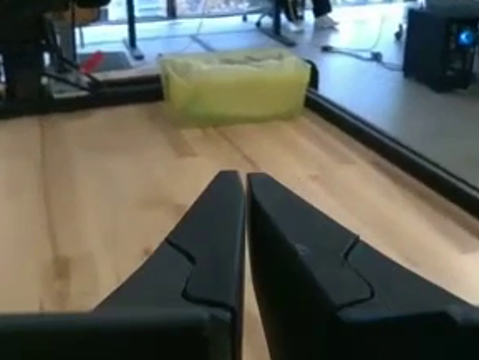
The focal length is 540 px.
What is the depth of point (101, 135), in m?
0.65
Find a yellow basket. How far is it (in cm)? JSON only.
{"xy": [242, 87], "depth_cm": 67.3}
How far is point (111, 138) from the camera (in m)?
0.65
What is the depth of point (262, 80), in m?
0.68
